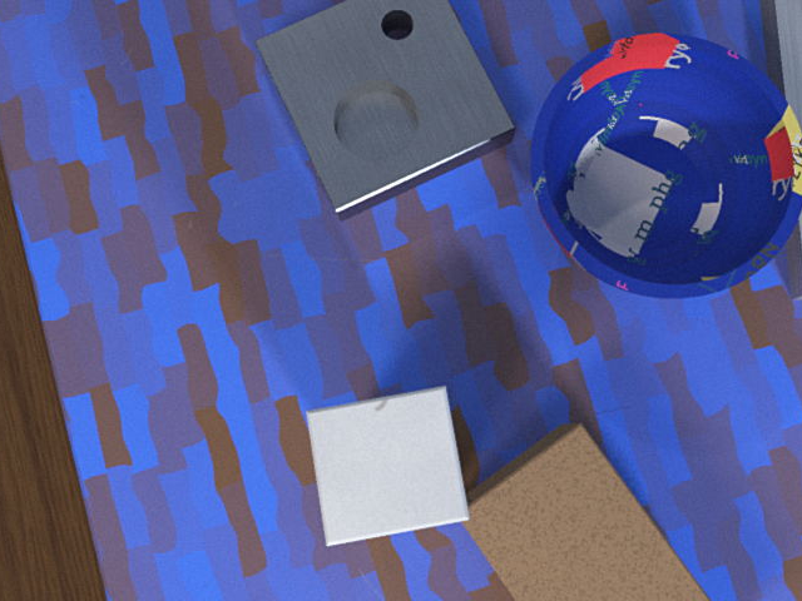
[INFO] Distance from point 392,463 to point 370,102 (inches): 7.2
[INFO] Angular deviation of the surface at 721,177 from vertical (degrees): 41
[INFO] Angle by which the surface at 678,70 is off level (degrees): 66
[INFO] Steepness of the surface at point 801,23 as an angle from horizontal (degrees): 0
